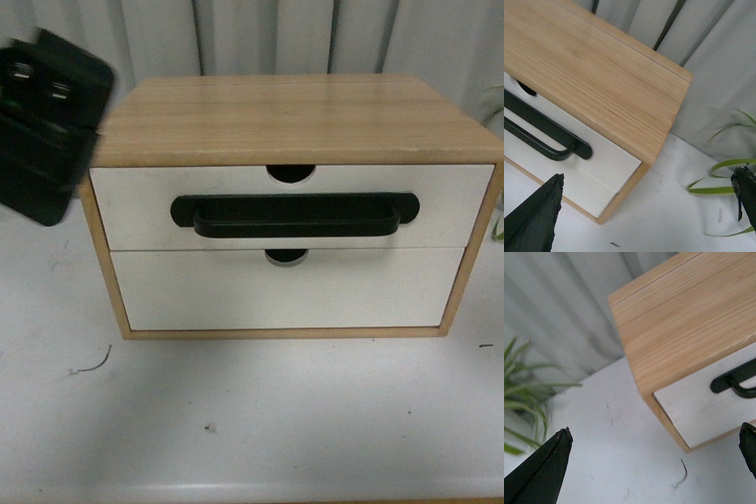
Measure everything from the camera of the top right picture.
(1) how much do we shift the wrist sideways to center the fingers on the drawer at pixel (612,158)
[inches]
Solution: 0.8 in left
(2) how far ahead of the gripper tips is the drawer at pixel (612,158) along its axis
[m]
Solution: 0.118 m
